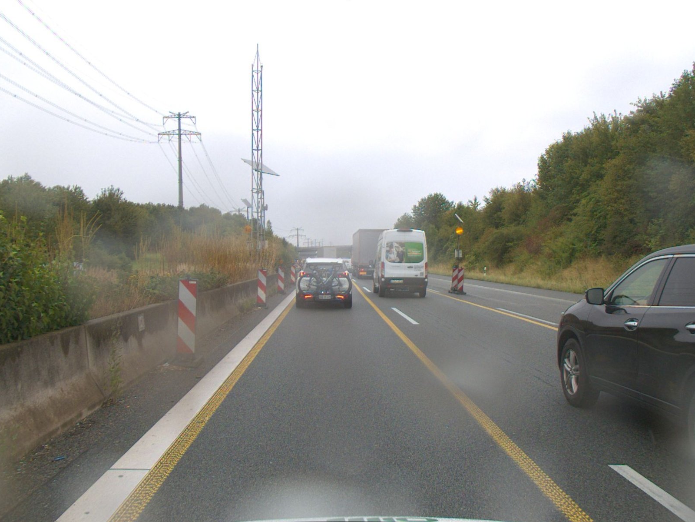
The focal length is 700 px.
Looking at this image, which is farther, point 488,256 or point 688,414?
point 488,256

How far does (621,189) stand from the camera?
4512cm

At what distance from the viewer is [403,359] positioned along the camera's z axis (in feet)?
36.0

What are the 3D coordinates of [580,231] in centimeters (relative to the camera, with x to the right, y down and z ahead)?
(1721, -206, 5195)

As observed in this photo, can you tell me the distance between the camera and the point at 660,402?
5943 millimetres

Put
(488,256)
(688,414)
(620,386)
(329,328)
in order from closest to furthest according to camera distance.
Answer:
(688,414) < (620,386) < (329,328) < (488,256)

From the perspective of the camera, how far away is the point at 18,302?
5.94 metres

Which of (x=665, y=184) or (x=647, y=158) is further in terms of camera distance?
(x=647, y=158)

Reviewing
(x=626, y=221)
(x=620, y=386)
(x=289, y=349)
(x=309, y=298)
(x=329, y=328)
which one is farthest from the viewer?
(x=626, y=221)

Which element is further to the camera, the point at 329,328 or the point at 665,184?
the point at 665,184

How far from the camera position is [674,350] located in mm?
5540

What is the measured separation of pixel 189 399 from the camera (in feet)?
25.0

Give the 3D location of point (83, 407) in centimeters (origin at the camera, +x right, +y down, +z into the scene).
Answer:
(-250, 133, 666)

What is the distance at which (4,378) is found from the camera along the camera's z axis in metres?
5.41

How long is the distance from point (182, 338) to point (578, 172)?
52.7 meters

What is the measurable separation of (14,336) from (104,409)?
146cm

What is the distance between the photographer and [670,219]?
3880 centimetres

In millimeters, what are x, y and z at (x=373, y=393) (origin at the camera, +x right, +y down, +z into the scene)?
(304, 1467, 8152)

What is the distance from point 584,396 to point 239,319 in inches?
462

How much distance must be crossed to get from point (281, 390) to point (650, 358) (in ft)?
13.2

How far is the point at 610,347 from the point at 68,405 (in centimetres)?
500

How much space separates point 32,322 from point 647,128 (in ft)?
149

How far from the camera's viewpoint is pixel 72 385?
6.68 m
